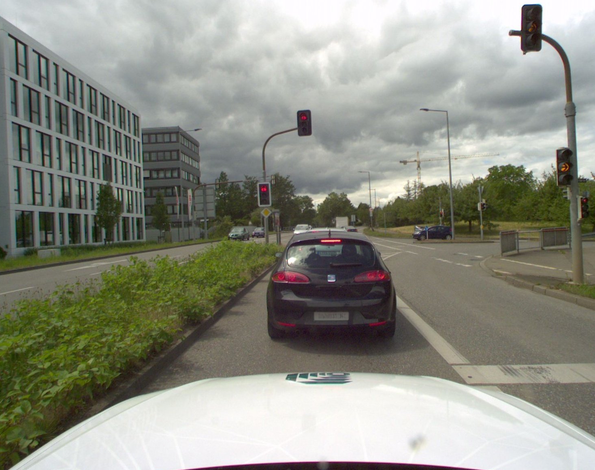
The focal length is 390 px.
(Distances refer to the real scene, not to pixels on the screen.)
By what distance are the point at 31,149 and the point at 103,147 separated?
12.3 meters

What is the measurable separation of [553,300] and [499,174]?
201 feet

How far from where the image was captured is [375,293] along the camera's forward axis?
5.03m

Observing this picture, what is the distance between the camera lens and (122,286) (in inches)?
290

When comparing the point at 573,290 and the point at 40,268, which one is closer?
the point at 573,290

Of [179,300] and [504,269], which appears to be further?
[504,269]

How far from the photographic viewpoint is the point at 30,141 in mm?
34151

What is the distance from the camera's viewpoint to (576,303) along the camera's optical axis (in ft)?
23.5

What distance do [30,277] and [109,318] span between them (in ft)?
35.7

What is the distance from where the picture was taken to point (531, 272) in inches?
441

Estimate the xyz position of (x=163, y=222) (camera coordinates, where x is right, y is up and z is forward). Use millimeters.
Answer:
(-15895, 1512, 47637)

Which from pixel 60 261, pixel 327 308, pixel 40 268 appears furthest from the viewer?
pixel 60 261

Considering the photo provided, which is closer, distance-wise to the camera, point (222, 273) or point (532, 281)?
point (222, 273)

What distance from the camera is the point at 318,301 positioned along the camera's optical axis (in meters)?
4.83

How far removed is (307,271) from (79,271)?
13.2 metres

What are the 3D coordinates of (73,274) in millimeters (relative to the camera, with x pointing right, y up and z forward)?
(-7905, -1377, 14344)

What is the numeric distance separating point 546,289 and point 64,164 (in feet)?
137

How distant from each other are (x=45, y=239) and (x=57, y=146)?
9.08 meters

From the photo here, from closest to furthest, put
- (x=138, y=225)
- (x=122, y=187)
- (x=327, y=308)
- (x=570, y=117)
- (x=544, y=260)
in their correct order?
(x=327, y=308)
(x=570, y=117)
(x=544, y=260)
(x=122, y=187)
(x=138, y=225)

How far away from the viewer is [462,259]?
16177 millimetres

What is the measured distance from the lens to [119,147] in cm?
5002

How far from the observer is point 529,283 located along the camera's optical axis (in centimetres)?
882

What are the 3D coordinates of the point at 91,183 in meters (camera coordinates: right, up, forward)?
(-22.27, 5.61, 43.48)
